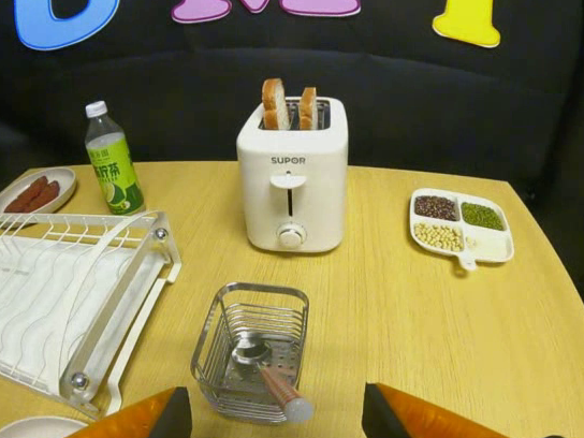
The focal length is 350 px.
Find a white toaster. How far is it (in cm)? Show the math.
Pixel: (291, 160)
Edges: (241, 174), (346, 174)
Apparent size = 346 - 241 = 105 px
Actual size ≈ 11.1 cm
Distance = focal length * actual size / apparent size = 350 * 11.1 / 105 = 37.0 cm
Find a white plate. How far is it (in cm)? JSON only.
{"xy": [57, 173], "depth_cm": 62.3}
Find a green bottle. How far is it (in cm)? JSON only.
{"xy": [110, 155], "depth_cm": 42.6}
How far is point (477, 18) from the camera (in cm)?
44.7
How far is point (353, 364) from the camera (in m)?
0.307
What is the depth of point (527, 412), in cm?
23.7
